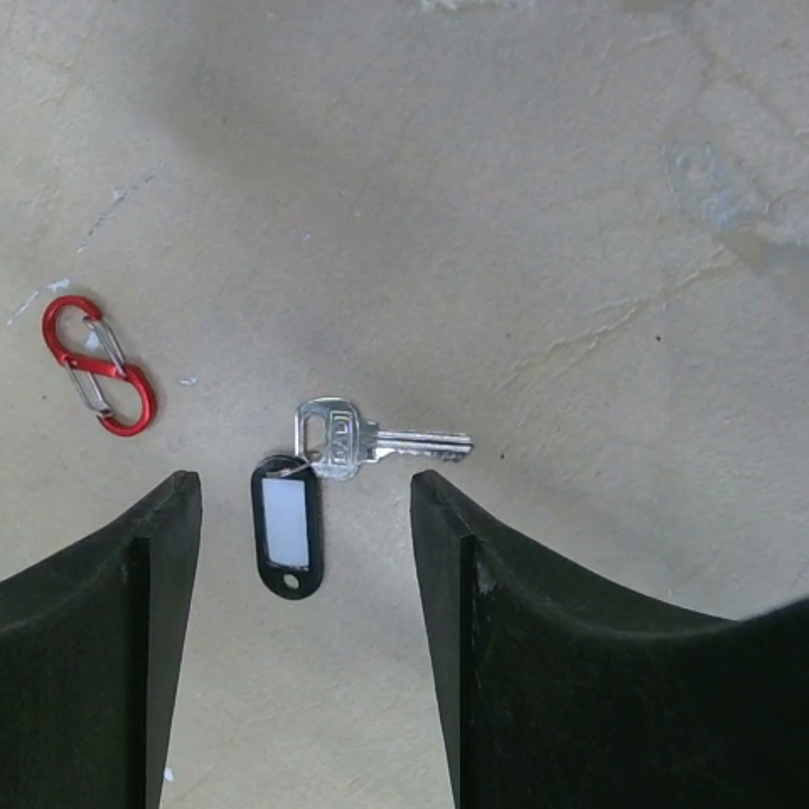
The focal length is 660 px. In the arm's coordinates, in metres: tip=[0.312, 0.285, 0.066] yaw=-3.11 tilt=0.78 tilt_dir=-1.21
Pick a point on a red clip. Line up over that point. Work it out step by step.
Red clip: at (71, 361)
Spot straight below the gripper: (360, 437)
Offset right in the picture ≈ -0.095 m
Offset up in the picture ≈ 0.021 m
Picture right, in the arm's axes = (cos(yaw), sin(yaw)) = (cos(-3.11), sin(-3.11)) = (-1.000, -0.032)
Picture up, in the arm's axes = (-sin(yaw), cos(yaw)) = (0.032, -1.000)
Move = offset right · picture right + offset up · picture up = -0.095 · (-1.000, -0.032) + 0.021 · (0.032, -1.000) = (0.096, -0.018) m
New position = tip + move = (0.312, 0.285) + (0.096, -0.018) = (0.408, 0.267) m
Distance to move = √(0.096² + (-0.018)²) = 0.098 m
Lined up before moving (within 0.02 m)? 0.098 ≥ 0.02, so no
